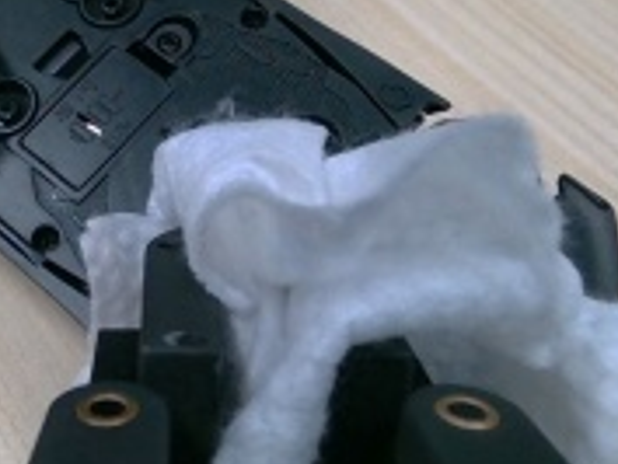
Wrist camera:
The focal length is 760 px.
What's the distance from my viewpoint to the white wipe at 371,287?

0.085 m

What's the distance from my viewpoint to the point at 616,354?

0.104 m

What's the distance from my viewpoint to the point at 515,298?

0.091 m

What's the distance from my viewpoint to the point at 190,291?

0.083 m

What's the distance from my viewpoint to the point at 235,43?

0.126 m

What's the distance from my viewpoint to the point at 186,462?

0.075 m

